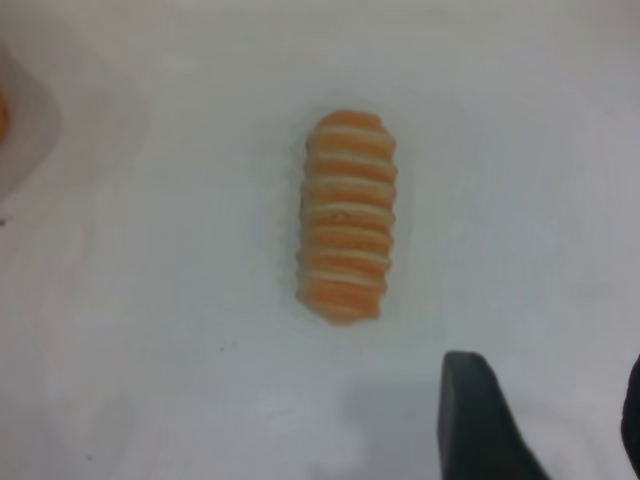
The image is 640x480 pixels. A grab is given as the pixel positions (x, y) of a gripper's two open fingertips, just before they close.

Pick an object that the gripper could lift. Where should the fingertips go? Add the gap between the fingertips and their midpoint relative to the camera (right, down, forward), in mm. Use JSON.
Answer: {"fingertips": [[284, 213], [407, 223]], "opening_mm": 86, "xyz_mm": [22, -18, 423]}

